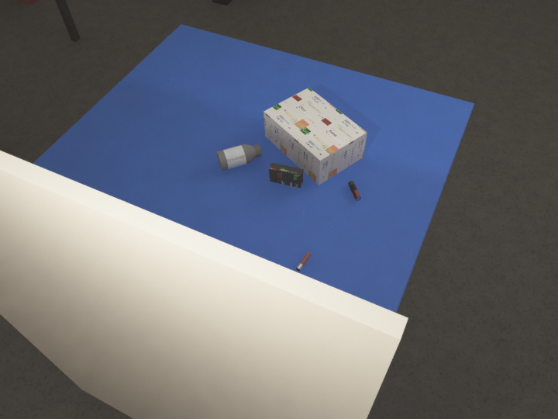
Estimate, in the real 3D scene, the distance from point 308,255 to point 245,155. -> 29.4 centimeters.
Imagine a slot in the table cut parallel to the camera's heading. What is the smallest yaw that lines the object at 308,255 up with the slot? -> 34 deg.
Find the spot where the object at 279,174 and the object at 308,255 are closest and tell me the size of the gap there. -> 17.8 centimeters.
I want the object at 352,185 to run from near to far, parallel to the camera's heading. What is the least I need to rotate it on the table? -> 12 deg.
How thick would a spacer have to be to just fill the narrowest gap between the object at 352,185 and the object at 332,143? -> 4.1 centimeters.
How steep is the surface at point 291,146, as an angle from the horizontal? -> 90 deg.
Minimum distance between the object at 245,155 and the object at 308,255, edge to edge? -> 27.7 centimeters.
